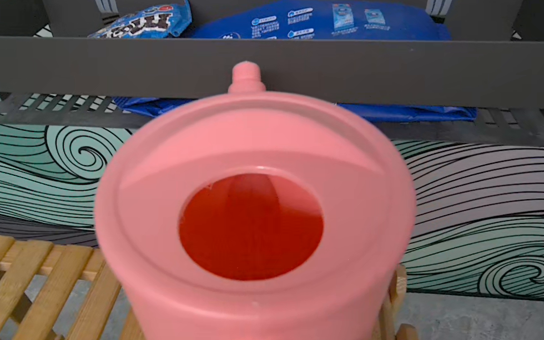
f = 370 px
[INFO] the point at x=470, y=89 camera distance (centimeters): 24.3
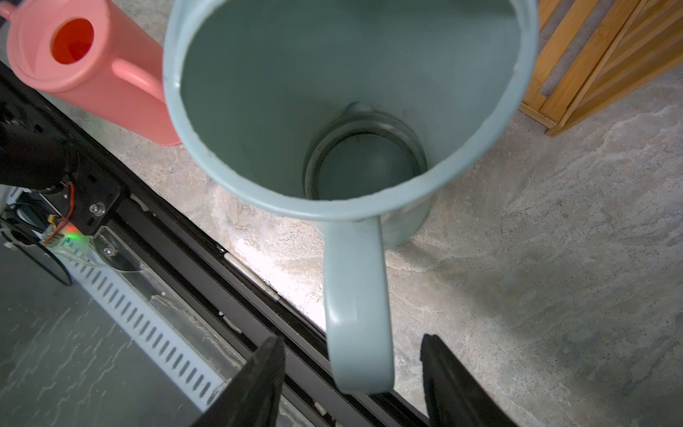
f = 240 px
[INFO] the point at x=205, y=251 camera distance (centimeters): 28.0
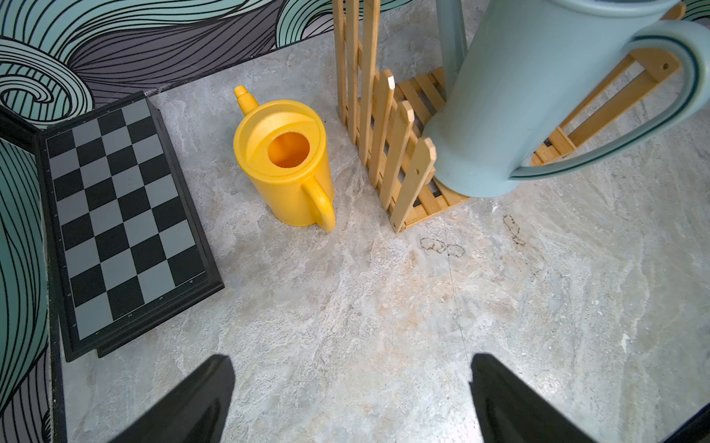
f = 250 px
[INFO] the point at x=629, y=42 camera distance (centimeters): 18.0
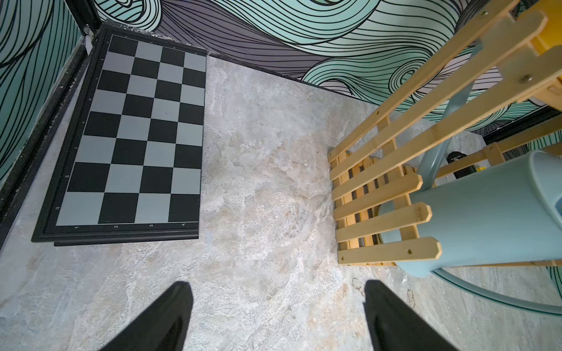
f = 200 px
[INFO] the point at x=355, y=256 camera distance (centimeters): 30.7
